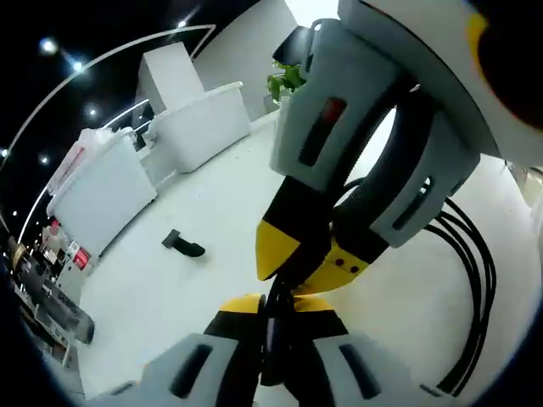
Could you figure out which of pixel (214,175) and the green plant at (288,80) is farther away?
the green plant at (288,80)

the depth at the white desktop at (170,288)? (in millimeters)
around 170 mm

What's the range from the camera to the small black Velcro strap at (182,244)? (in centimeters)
around 22.8 cm

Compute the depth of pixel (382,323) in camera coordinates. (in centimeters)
around 8.0 cm

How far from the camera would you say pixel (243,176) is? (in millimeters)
around 346 mm

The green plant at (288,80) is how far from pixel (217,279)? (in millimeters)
around 835 mm

